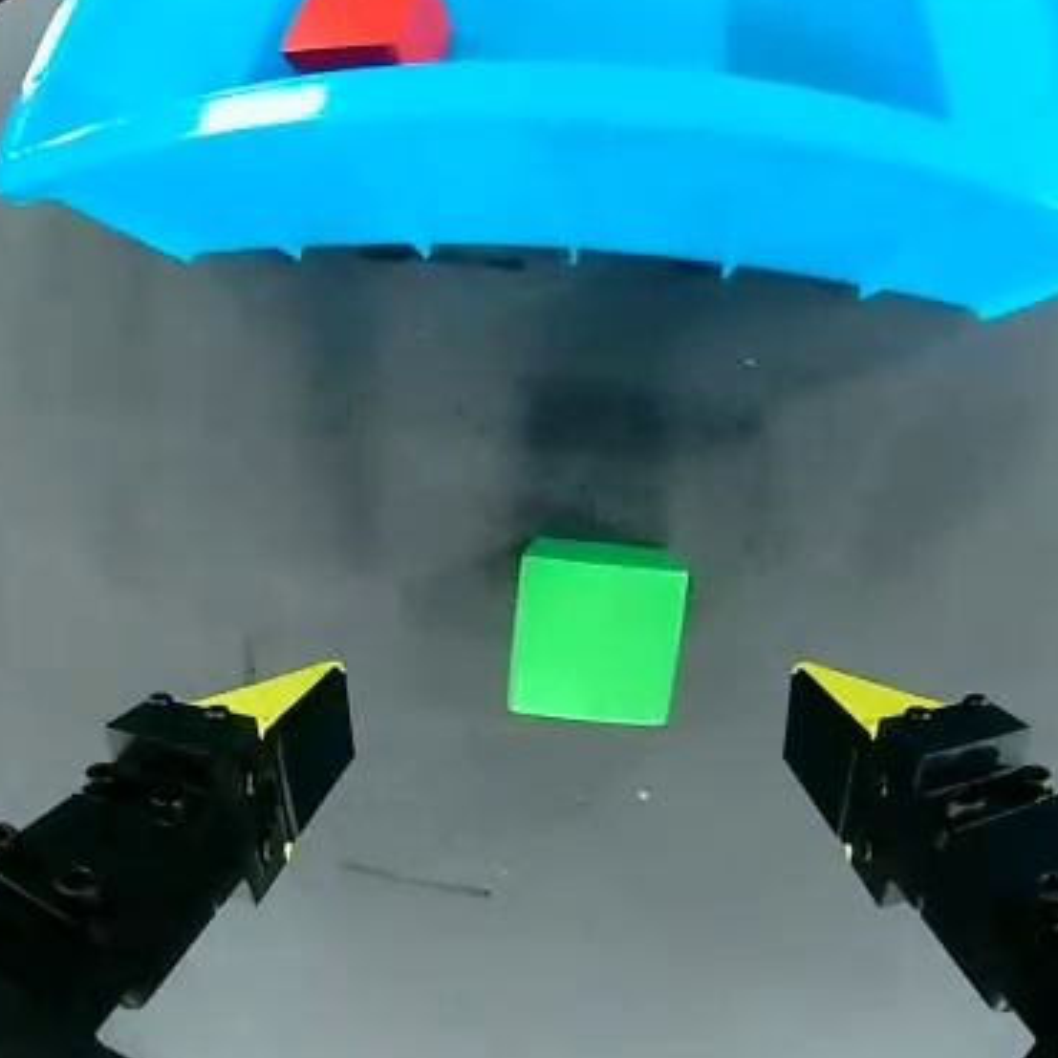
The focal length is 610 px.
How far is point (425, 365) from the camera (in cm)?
13.5
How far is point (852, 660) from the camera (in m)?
0.132
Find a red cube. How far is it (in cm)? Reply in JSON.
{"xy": [371, 12], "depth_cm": 10.3}
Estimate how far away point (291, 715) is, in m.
0.078
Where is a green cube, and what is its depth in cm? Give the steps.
Pixel: (594, 629)
Endpoints: (514, 625), (680, 641)
Apparent size = √((680 - 514)² + (641 - 625)²) = 167 px
Actual size ≈ 3.0 cm
Depth = focal length · actual size / apparent size = 610 · 3.0 / 167 = 11.0 cm
